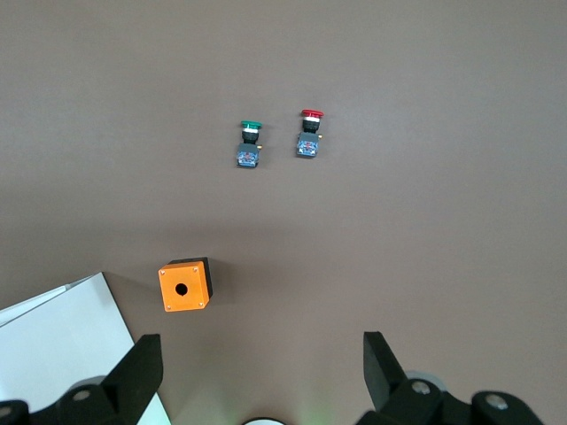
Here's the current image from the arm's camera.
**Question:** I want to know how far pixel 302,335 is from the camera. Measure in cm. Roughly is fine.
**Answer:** Roughly 67 cm.

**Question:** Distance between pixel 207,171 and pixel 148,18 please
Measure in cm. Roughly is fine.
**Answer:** Roughly 28 cm.

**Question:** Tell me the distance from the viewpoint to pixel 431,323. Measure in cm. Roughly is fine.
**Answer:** Roughly 65 cm.

